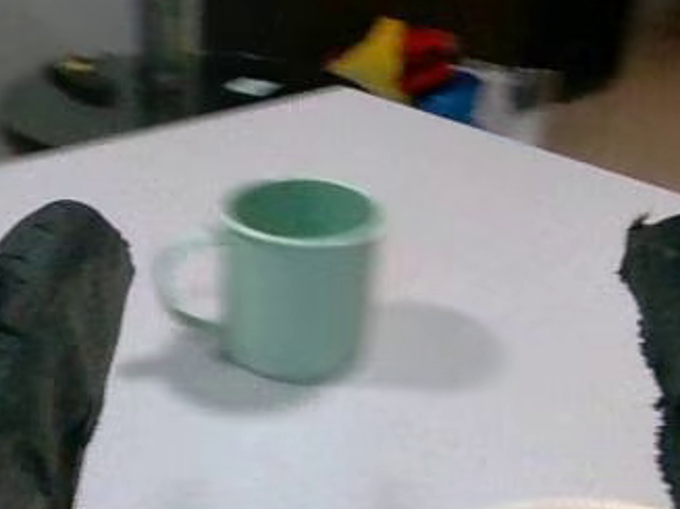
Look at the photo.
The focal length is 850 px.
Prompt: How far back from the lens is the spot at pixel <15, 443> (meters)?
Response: 0.065 meters.

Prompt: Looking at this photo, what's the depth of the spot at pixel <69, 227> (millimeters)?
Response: 86 millimeters.

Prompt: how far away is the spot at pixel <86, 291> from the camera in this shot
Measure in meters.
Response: 0.082 meters.

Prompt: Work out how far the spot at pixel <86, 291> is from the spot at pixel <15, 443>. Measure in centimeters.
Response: 2.0 centimeters.

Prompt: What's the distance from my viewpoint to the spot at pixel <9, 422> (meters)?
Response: 0.065 meters.

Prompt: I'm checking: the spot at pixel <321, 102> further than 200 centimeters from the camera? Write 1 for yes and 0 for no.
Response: 0

